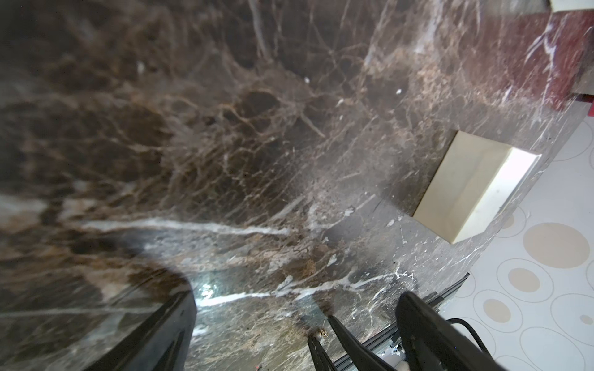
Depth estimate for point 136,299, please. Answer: Looking through the camera, point 136,299 is about 0.084 metres away.
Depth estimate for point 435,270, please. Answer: Looking through the camera, point 435,270 is about 0.360 metres away.
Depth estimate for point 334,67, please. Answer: Looking through the camera, point 334,67 is about 0.083 metres away.
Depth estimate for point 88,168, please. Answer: Looking through the camera, point 88,168 is about 0.058 metres away.
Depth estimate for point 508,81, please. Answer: Looking through the camera, point 508,81 is about 0.174 metres away.
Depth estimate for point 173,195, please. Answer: Looking through the camera, point 173,195 is about 0.073 metres away.
